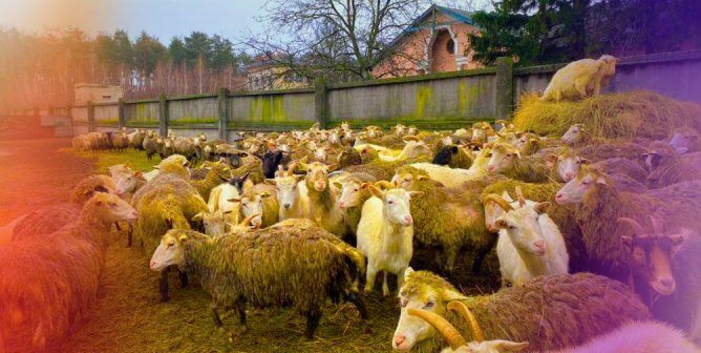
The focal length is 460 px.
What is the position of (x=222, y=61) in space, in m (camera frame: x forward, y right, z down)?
(18.36, -5.10, -4.60)

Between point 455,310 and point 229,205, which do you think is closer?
point 455,310

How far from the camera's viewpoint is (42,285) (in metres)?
3.46

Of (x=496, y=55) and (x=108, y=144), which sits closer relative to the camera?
(x=496, y=55)

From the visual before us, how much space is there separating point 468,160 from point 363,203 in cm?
305

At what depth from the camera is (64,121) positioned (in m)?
24.1

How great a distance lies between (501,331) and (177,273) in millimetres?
4038

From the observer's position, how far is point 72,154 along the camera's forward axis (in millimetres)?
17094

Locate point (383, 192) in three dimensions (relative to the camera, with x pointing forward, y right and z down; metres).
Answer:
(4.27, 0.31, 0.15)

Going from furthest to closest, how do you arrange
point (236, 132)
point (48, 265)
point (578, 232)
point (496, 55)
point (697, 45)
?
point (236, 132)
point (496, 55)
point (697, 45)
point (578, 232)
point (48, 265)

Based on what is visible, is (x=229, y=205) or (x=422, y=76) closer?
(x=229, y=205)

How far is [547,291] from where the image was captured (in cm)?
279

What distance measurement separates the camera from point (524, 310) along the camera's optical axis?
2.68m

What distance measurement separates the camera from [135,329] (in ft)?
13.3

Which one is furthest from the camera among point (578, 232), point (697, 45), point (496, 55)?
point (496, 55)

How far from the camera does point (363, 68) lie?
18.3 m

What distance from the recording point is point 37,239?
4254 millimetres

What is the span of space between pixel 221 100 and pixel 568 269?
59.4 feet

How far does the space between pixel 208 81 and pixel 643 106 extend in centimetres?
1697

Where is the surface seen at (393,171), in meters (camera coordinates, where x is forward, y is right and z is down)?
(6.83, 0.63, -0.07)

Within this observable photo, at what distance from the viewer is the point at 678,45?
9500 millimetres

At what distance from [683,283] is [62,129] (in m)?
28.0

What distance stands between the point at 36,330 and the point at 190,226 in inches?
84.4
